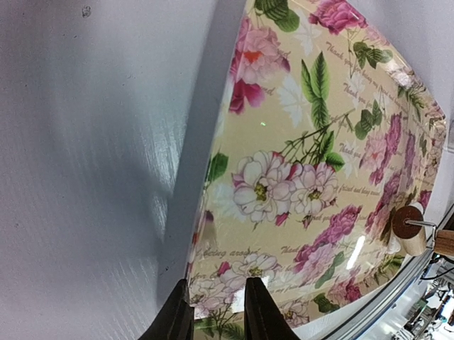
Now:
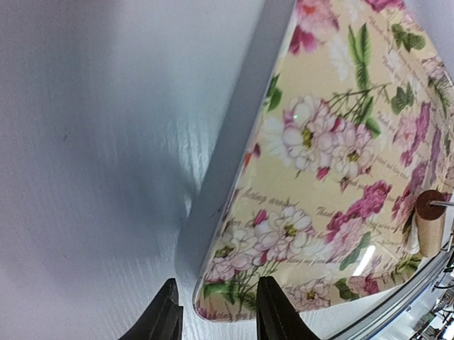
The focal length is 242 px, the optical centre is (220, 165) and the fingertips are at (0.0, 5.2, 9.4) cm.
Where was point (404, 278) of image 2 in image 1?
[389, 276]
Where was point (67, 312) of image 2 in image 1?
out of view
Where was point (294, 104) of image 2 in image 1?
[242, 165]
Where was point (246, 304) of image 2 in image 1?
[225, 335]
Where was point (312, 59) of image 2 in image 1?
[259, 113]
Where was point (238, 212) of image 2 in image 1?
[201, 268]
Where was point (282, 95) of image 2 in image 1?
[228, 160]
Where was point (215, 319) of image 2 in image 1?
out of view
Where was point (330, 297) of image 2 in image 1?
[309, 313]
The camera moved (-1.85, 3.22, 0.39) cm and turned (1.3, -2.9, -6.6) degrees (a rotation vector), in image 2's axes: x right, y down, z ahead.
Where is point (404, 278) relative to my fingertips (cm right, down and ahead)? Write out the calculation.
Match in image 1: (389, 276)
Lens distortion: too large to triangulate
Depth by eye ≈ 21.4 cm
Right of the camera ≈ 22.5 cm
Down from the camera ≈ 13.8 cm
Offset = (right, down, depth) - fingertips = (22.5, 13.8, 21.4) - (0.0, 5.2, 9.4) = (22.5, 8.6, 12.0) cm
Between the fingers? no
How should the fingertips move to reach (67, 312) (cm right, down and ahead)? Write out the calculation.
Match in image 1: out of view, so can't triangulate
Depth by eye ≈ 9.9 cm
Right of the camera ≈ -8.6 cm
Down from the camera ≈ 8.2 cm
Offset = (right, down, depth) - fingertips = (-8.6, 8.2, 9.9) - (0.0, 5.2, 9.4) = (-8.6, 3.0, 0.5) cm
Between the fingers? no
